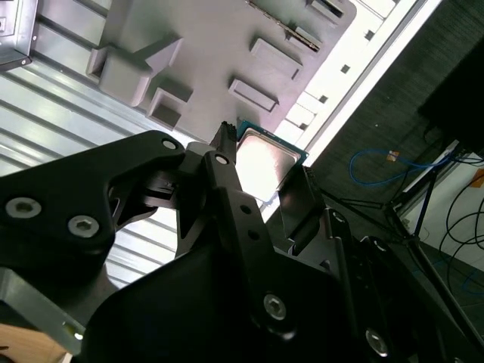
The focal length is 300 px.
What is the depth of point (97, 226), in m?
0.07
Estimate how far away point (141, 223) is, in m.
0.46
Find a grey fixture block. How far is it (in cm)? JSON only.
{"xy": [266, 52], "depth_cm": 31.0}
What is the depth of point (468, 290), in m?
1.64
